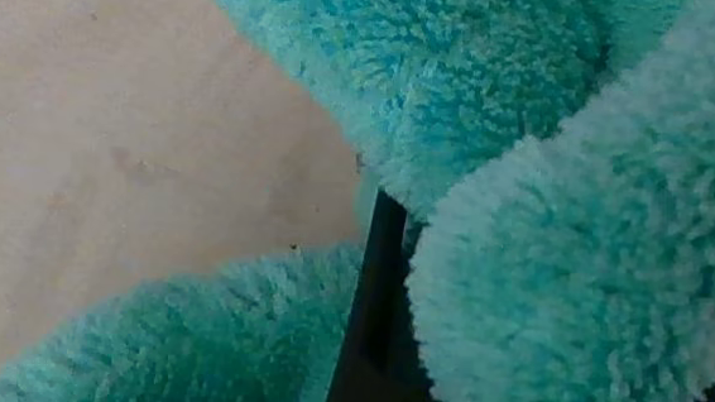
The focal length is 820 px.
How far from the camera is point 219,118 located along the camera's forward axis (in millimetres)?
139

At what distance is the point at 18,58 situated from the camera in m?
0.137

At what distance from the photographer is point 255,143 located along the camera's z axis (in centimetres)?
13.8

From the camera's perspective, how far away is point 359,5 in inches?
3.43

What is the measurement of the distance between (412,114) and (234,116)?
6.0cm

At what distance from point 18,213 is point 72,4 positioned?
0.043m

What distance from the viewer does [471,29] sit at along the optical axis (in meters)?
0.089

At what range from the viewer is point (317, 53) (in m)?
0.088

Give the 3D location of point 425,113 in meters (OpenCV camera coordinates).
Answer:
(0.007, -0.009, 0.086)

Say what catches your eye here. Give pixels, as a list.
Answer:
- fluffy teal cloth [608, 23]

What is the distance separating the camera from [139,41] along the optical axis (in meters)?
0.144

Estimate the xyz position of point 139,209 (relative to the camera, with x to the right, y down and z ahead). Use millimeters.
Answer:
(-32, 1, 126)

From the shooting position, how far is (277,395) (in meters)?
0.108
